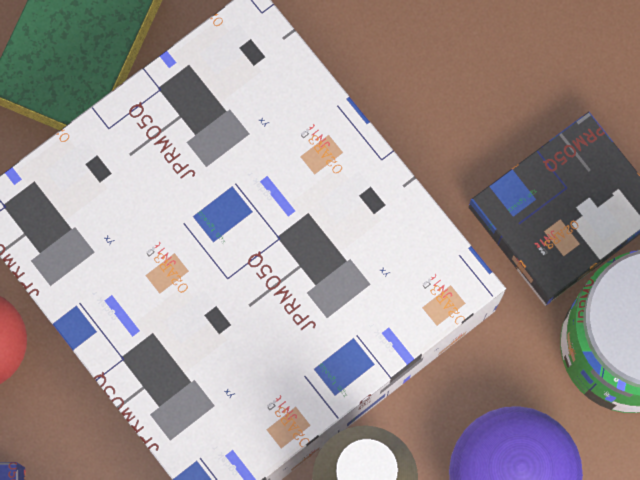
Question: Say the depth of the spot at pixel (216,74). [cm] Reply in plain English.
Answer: About 119.0 cm.

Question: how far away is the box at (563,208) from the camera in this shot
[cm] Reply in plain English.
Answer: The box at (563,208) sits about 123.1 cm away.

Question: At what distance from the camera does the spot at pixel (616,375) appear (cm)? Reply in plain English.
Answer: I'd say 113.8 cm.

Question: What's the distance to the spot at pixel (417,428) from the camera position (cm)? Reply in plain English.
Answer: It's about 123.2 cm away.

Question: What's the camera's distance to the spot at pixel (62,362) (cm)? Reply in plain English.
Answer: Its depth is about 124.0 cm.

